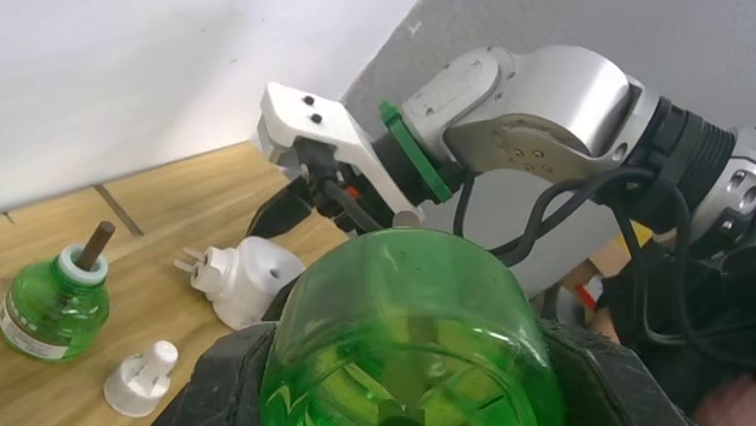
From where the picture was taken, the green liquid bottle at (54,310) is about 262 mm away.
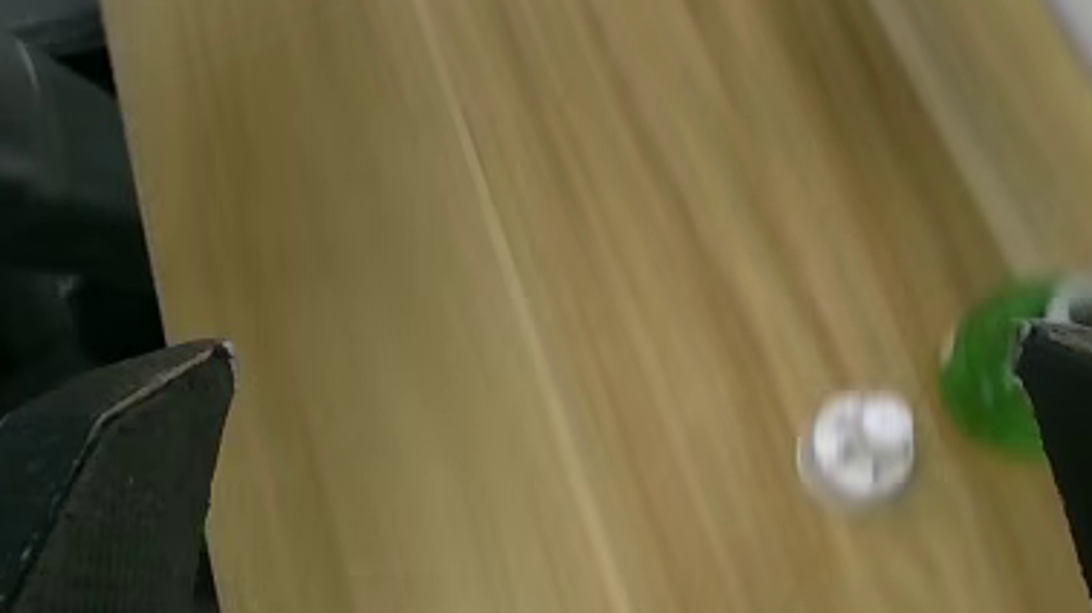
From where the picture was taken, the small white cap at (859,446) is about 308 mm away.
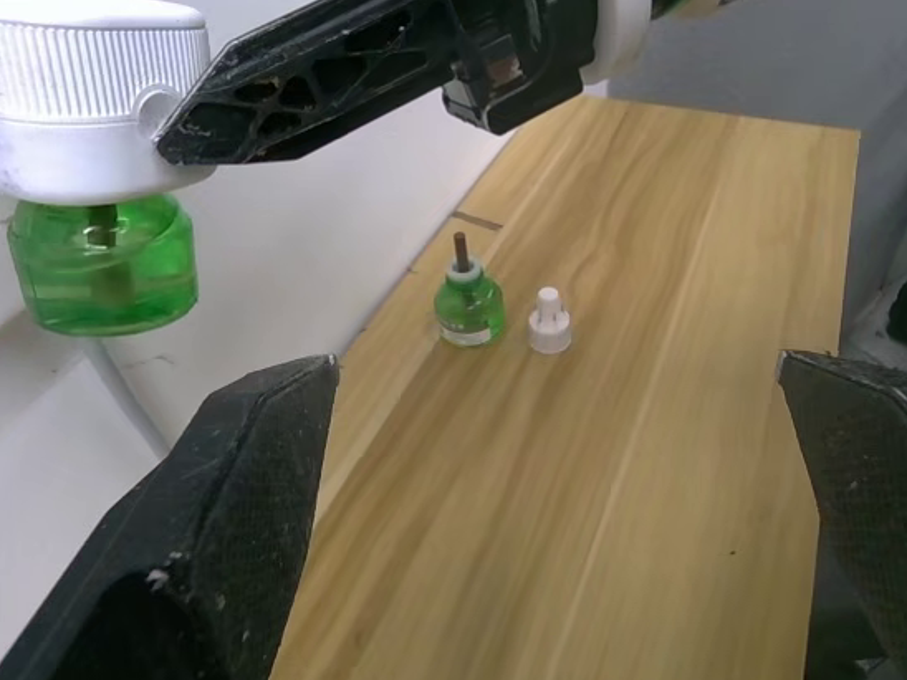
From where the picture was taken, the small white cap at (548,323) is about 413 mm away.
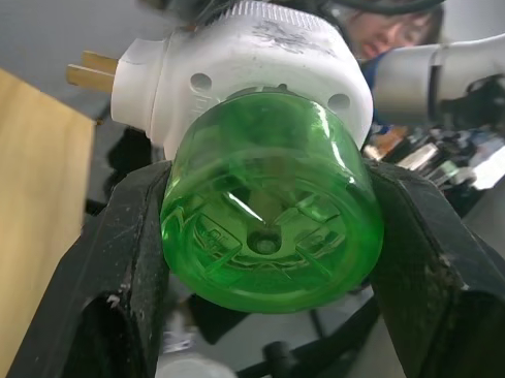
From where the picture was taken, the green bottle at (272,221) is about 78 mm away.
